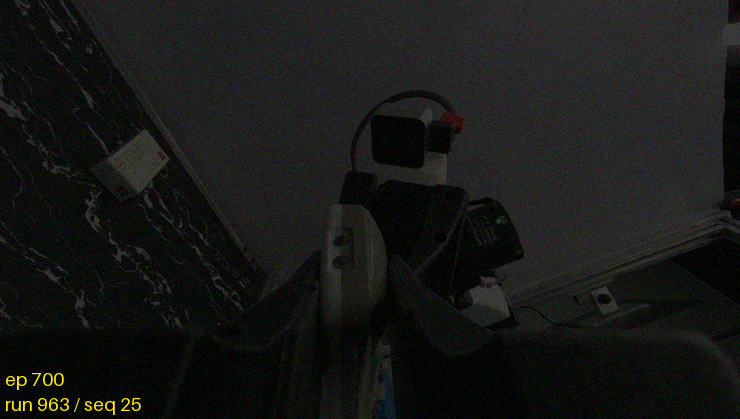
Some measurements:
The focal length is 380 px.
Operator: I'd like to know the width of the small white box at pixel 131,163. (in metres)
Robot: 0.057
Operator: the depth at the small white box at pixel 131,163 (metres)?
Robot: 0.502
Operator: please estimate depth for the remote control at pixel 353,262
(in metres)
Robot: 0.114
